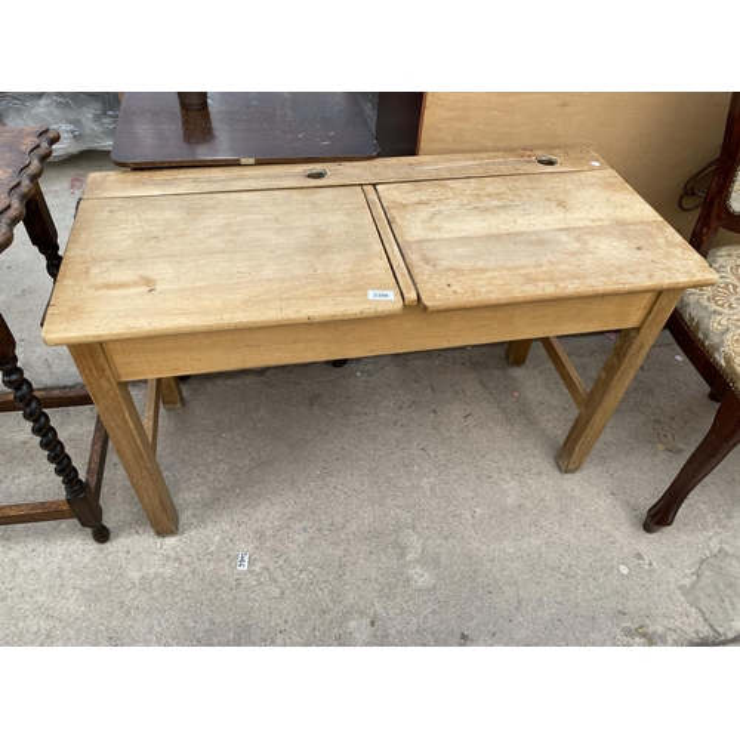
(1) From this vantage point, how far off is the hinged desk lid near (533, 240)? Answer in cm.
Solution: roughly 128.8 cm
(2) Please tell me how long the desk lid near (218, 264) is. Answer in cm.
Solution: roughly 50.8 cm
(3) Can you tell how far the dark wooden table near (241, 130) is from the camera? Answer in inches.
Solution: roughly 58.8 in
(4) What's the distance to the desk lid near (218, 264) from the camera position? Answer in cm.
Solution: roughly 119.4 cm
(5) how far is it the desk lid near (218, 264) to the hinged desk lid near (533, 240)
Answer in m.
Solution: roughly 0.522 m
